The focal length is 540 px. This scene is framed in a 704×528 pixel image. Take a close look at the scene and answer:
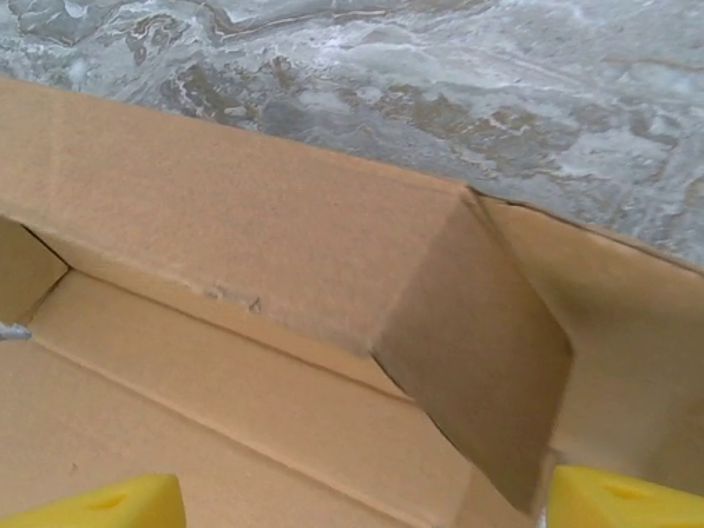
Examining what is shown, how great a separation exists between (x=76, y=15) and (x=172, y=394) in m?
0.35

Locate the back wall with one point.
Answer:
[219, 221]

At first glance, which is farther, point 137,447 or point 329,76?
point 329,76

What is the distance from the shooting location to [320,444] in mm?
257

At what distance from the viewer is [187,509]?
0.865 ft

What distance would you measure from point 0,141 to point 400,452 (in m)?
0.19

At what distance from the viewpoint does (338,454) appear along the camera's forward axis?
0.25m

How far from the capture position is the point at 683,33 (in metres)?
0.31

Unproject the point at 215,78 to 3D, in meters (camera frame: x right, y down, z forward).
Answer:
(-0.097, -0.132, 0.392)

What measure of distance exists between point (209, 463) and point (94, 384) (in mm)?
91

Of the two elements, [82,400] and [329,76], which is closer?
[82,400]

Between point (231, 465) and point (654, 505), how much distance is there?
0.23 metres

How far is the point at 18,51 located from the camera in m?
0.46

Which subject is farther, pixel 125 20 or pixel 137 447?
pixel 125 20

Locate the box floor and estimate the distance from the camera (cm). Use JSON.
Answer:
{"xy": [191, 456], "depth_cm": 27.3}

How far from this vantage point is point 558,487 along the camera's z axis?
0.09m

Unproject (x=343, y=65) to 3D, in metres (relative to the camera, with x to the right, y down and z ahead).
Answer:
(-0.005, -0.132, 0.365)

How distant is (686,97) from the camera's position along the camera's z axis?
0.29 m

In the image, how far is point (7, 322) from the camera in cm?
32.1
